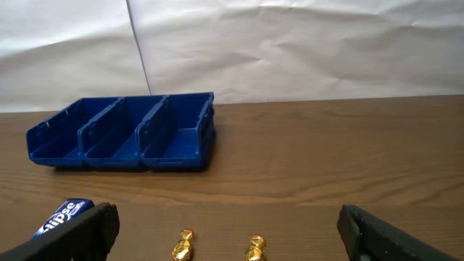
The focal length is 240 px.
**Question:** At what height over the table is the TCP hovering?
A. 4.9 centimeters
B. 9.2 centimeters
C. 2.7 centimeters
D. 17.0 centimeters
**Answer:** D. 17.0 centimeters

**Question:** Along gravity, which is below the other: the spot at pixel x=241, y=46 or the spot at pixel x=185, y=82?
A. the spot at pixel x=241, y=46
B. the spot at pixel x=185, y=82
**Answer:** B. the spot at pixel x=185, y=82

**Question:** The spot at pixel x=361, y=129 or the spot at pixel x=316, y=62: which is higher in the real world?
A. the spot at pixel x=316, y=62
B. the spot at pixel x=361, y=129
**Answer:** A. the spot at pixel x=316, y=62

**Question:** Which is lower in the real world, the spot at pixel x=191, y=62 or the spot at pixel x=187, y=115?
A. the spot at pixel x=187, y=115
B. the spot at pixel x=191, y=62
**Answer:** A. the spot at pixel x=187, y=115

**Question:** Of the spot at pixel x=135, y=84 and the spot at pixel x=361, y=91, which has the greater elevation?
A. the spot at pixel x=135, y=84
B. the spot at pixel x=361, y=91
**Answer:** A. the spot at pixel x=135, y=84

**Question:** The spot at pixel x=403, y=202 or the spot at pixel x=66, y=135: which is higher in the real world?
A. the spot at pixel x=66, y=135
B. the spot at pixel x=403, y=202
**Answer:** A. the spot at pixel x=66, y=135

